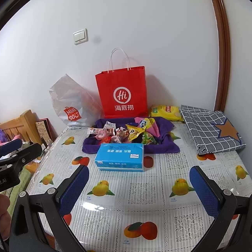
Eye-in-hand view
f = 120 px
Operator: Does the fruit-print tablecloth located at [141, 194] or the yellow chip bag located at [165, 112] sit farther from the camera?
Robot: yellow chip bag
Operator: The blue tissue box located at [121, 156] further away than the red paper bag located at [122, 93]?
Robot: No
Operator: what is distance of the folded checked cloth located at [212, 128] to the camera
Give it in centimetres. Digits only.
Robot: 45.7
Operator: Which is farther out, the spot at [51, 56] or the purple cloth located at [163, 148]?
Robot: spot at [51, 56]
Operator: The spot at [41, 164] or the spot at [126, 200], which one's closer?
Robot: spot at [126, 200]
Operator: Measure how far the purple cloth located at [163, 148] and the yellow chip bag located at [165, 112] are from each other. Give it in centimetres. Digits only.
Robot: 24.1
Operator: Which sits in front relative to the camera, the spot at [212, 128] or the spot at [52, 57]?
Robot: spot at [212, 128]
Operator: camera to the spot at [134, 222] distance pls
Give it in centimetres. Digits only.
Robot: 23.0
